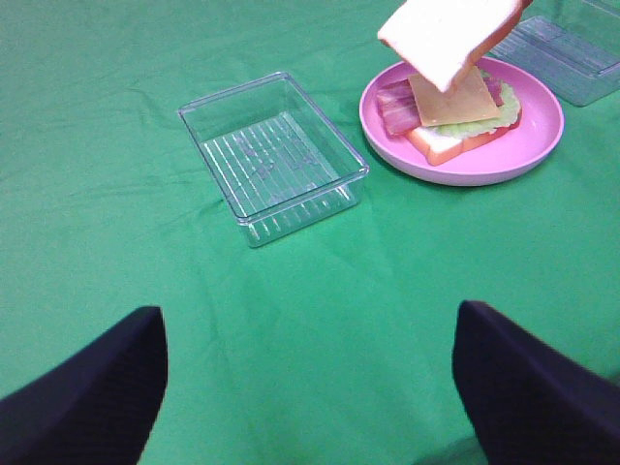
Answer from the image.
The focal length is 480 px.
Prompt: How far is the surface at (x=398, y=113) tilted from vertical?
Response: 75 degrees.

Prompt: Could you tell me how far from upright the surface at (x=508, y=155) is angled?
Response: 87 degrees.

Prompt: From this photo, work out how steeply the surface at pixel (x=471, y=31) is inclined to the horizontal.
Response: 45 degrees.

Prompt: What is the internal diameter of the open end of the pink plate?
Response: 20 cm.

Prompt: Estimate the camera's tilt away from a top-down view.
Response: 38 degrees.

